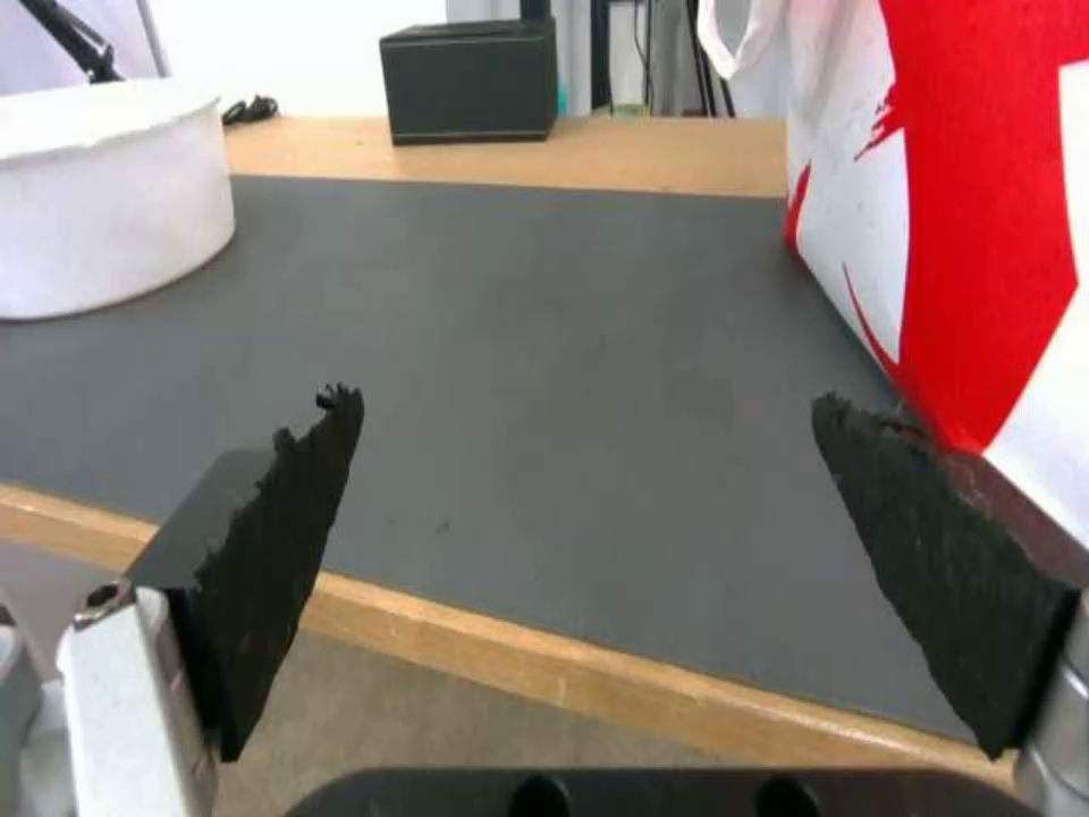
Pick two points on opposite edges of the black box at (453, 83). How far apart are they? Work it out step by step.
Actual span ≈ 20.9 cm
Endpoints: (386, 88), (556, 77)
Span in the image = sqrt((556 - 386)^2 + (88 - 77)^2) = 170 px
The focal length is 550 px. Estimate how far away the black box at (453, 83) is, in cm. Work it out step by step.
Depth = focal length * actual span / span in the image = 550 * 20.9 / 170 = 67.6 cm
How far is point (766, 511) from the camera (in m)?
0.24
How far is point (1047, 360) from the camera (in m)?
0.18
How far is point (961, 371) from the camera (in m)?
0.22
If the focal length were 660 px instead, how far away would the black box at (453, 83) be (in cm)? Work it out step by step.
Depth = focal length * actual span / span in the image = 660 * 20.9 / 170 = 81.1 cm
